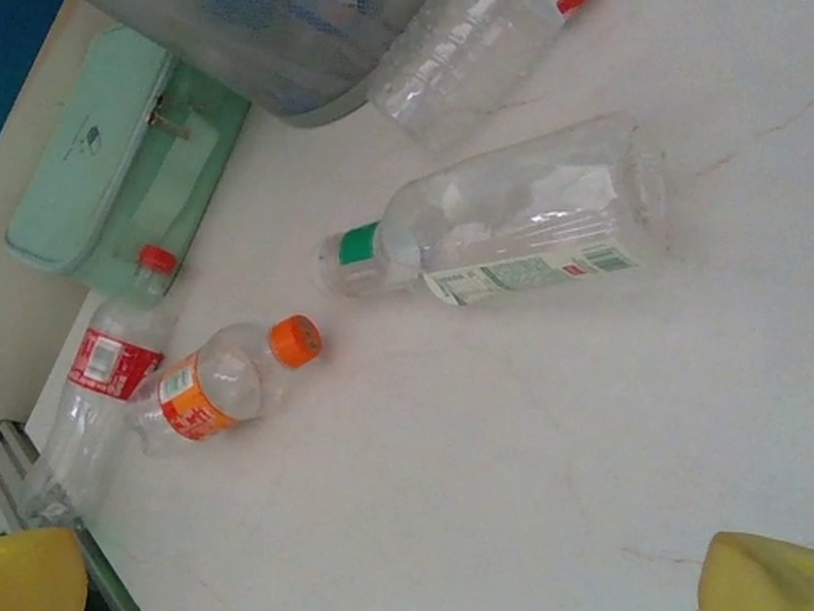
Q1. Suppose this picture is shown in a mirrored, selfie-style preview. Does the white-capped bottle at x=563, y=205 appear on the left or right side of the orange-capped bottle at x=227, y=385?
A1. left

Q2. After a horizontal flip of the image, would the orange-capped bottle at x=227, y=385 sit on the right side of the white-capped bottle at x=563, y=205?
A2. yes

